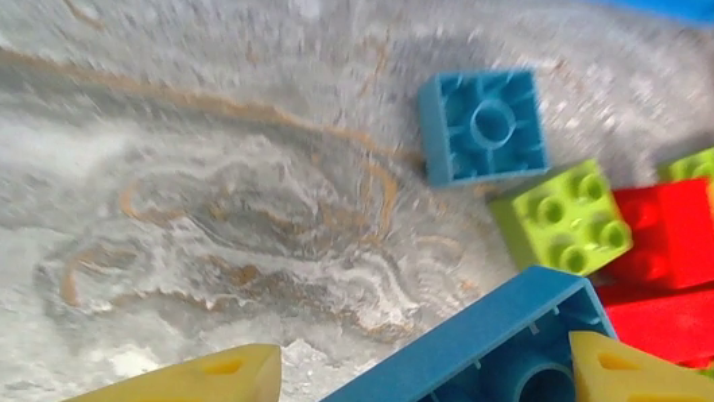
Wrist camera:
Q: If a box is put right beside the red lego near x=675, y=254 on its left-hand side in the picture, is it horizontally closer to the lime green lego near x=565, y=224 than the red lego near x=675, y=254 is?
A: yes
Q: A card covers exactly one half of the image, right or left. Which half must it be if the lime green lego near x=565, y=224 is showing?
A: left
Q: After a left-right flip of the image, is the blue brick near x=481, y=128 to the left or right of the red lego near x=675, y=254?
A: right
